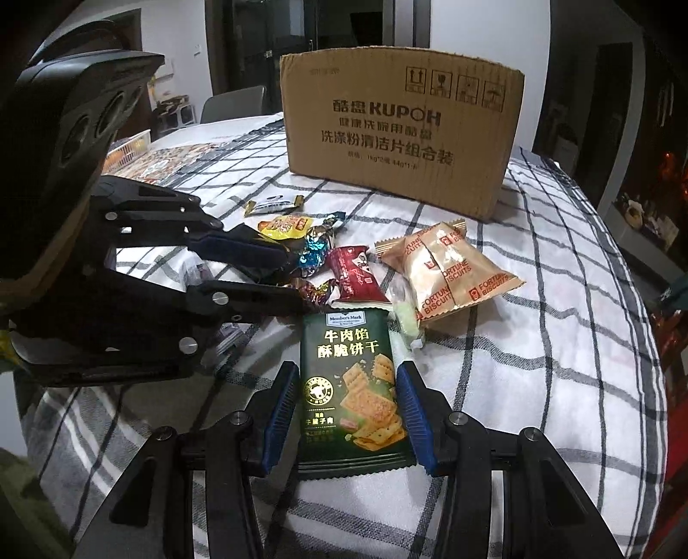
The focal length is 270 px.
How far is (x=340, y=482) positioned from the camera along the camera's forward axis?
0.096 metres

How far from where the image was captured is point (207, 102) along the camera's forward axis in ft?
2.536

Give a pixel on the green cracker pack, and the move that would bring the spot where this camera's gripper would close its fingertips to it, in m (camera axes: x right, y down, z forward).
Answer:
[351,387], offset (0.000, 0.006, -0.012)

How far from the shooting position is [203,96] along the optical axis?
56.46 inches

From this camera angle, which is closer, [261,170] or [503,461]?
[503,461]

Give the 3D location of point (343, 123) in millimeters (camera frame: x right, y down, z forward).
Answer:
(-4, -168, 218)

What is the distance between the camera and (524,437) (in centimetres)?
6.3

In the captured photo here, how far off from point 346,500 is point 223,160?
0.479 m

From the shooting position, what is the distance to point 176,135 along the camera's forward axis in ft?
2.465

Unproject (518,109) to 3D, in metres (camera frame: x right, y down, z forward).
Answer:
(0.135, -0.148, 0.137)

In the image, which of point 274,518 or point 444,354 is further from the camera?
point 444,354

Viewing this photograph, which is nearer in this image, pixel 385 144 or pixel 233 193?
pixel 385 144

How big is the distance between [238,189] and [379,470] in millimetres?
314

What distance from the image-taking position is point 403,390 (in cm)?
10.6

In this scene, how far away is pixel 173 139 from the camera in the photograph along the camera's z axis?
69.6 centimetres

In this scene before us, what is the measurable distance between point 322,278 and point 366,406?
9.4 centimetres

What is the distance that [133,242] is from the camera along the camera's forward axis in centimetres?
10.6
